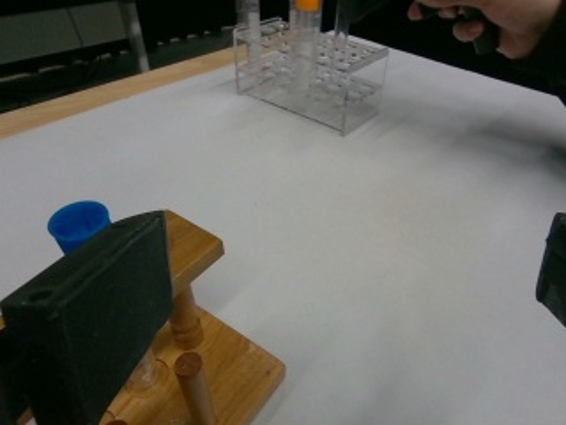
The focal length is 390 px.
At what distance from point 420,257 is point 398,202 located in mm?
62

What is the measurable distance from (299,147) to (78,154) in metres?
0.204

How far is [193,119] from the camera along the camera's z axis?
0.424 meters

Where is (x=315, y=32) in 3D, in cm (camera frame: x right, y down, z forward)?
(3.4, -18.1, 38.6)

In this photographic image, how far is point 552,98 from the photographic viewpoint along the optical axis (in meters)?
0.486

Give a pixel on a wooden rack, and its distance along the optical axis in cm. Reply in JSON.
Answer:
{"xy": [211, 355], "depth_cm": 20.2}

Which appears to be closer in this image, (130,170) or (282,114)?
(130,170)

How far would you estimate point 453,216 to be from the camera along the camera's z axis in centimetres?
30.6

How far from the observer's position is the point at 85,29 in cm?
163.0

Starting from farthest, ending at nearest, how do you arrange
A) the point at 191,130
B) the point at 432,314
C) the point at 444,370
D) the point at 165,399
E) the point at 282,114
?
the point at 282,114 → the point at 191,130 → the point at 432,314 → the point at 444,370 → the point at 165,399

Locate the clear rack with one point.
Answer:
(315,75)

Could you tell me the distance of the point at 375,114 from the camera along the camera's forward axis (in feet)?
1.443

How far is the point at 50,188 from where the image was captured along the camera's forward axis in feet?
1.087

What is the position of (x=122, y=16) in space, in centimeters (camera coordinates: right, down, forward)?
(-67.0, -82.6, 168.1)

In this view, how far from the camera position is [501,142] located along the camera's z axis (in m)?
0.397

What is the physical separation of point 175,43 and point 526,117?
236.0 centimetres

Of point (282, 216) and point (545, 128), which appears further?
point (545, 128)

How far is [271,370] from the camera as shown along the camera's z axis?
0.195 m

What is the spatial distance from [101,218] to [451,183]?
1.002 ft
